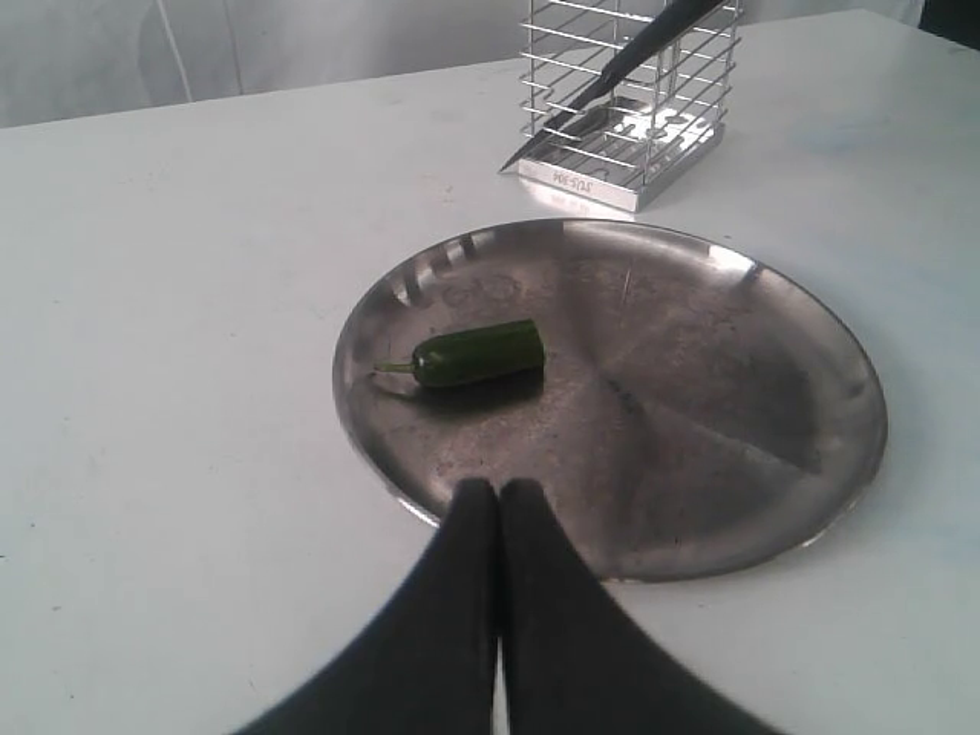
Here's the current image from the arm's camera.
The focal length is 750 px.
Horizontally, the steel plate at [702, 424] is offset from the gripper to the right.
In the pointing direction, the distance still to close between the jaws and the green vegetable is 23.1 cm.
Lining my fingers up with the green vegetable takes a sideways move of 0.3 cm left.
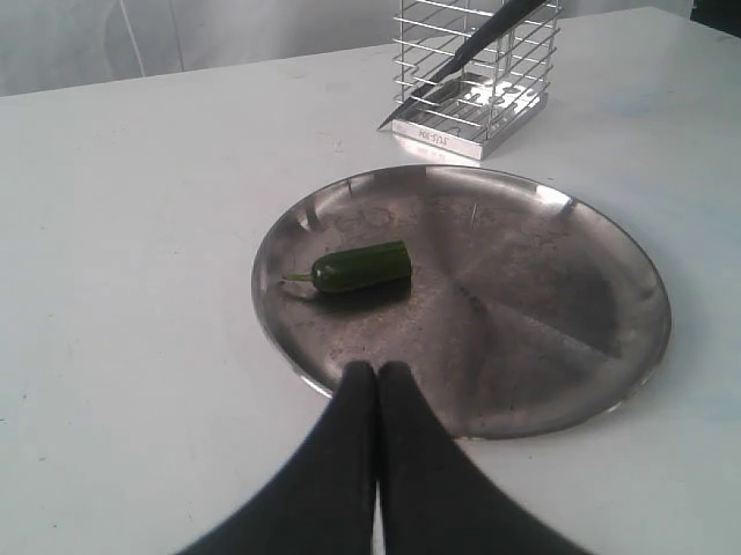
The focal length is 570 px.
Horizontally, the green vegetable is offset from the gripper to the left.
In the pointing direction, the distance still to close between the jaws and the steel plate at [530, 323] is 20.7 cm.
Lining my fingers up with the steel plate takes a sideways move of 9.6 cm right.
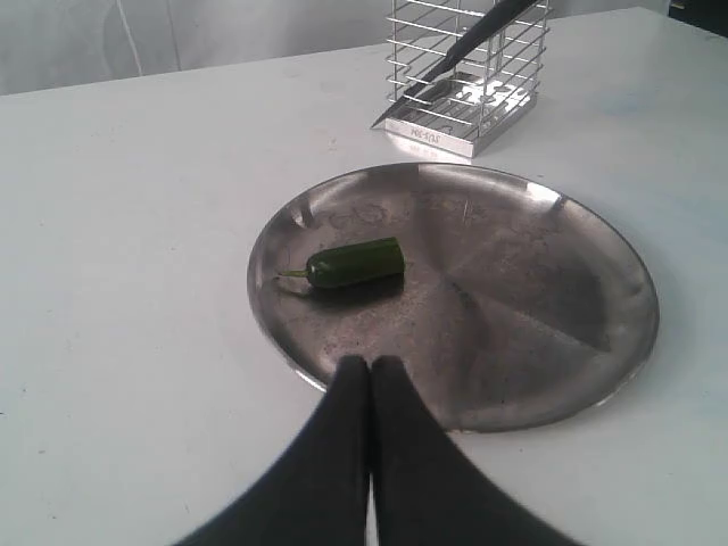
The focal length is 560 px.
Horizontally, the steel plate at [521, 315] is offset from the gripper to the right.
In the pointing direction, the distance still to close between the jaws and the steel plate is 20.9 cm.
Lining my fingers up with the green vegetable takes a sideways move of 0.8 cm left.
